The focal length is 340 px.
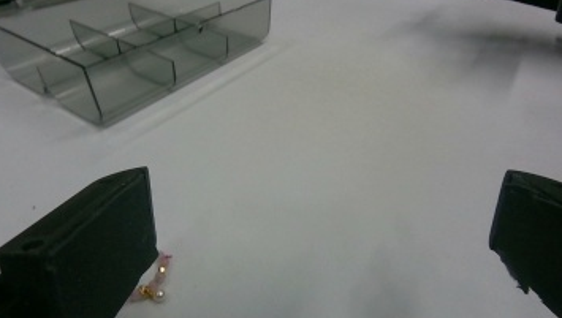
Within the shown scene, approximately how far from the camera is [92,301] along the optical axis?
65mm

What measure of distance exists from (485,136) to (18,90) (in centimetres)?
34.3

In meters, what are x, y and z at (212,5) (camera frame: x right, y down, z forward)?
(-0.067, -0.151, 0.342)

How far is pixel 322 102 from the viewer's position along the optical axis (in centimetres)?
26.7

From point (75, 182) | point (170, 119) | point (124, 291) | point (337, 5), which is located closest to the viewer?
point (124, 291)

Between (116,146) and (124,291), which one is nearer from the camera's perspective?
(124,291)

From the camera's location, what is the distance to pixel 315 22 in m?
0.39

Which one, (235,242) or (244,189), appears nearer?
(235,242)

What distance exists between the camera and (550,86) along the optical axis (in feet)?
1.00

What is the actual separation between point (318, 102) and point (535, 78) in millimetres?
217

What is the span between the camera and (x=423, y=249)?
0.559 ft

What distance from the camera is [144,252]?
82 millimetres

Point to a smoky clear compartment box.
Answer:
(127, 49)

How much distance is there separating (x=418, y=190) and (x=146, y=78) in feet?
0.63

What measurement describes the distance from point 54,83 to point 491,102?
32.6 cm

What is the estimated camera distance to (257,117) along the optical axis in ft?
0.81

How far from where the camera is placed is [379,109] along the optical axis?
0.26m

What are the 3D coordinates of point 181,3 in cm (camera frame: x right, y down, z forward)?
(-10.7, -16.6, 37.4)
